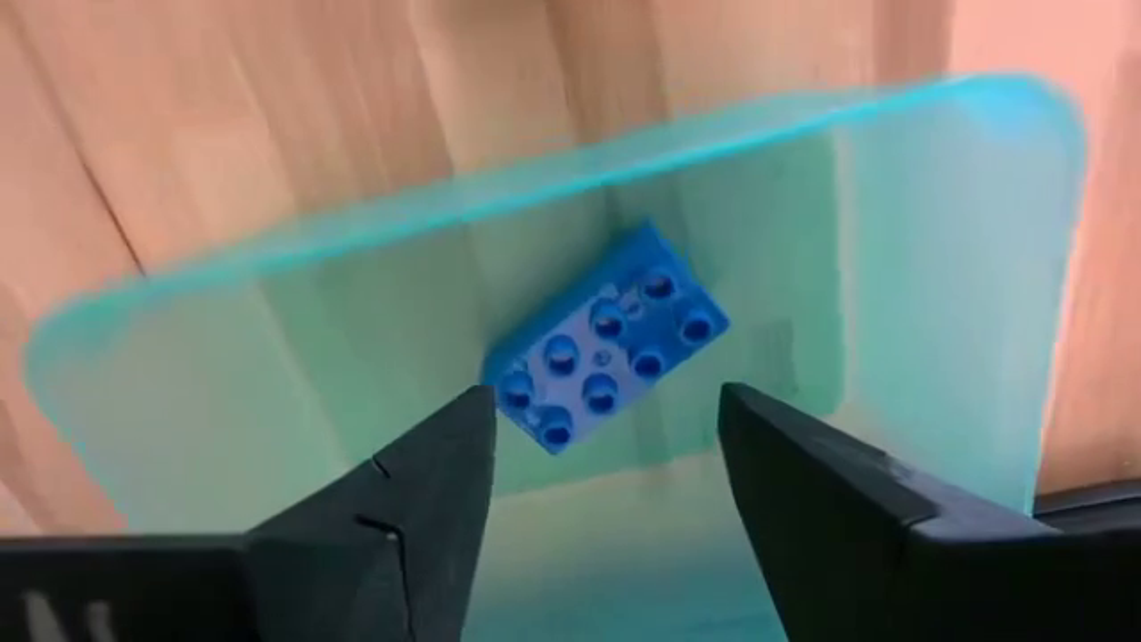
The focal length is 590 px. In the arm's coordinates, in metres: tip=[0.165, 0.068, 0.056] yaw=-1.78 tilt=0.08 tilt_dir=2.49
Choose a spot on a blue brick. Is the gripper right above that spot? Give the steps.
Blue brick: at (607, 362)
Spot straight below the gripper: (614, 316)
Offset right in the picture ~ -0.002 m
Offset up in the picture ~ -0.014 m
Picture right, in the arm's axes = (cos(yaw), sin(yaw)) = (cos(-1.78), sin(-1.78)) = (-0.208, -0.978)
Picture up, in the arm's axes = (-sin(yaw), cos(yaw)) = (0.978, -0.208)
Move = offset right * picture right + offset up * picture up = -0.002 * (-0.208, -0.978) + (-0.014) * (0.978, -0.208) = (-0.013, 0.005) m
New position = tip + move = (0.165, 0.068) + (-0.013, 0.005) = (0.152, 0.073) m
Length of the move = sqrt((-0.013)**2 + 0.005**2) = 0.014 m
Lined up (within 0.02 m)? 0.014 < 0.02, so yes
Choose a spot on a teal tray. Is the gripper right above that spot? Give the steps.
Teal tray: at (927, 288)
Spot straight below the gripper: (614, 316)
Offset right in the picture ~ 0.095 m
Offset up in the picture ~ -0.002 m
Picture right, in the arm's axes = (cos(yaw), sin(yaw)) = (cos(-1.78), sin(-1.78)) = (-0.208, -0.978)
Picture up, in the arm's axes = (-sin(yaw), cos(yaw)) = (0.978, -0.208)
Move = offset right * picture right + offset up * picture up = 0.095 * (-0.208, -0.978) + (-0.002) * (0.978, -0.208) = (-0.022, -0.092) m
New position = tip + move = (0.165, 0.068) + (-0.022, -0.092) = (0.143, -0.024) m
Length of the move = sqrt((-0.022)**2 + (-0.092)**2) = 0.095 m
Lined up (within 0.02 m)? 0.095 >= 0.02, so no
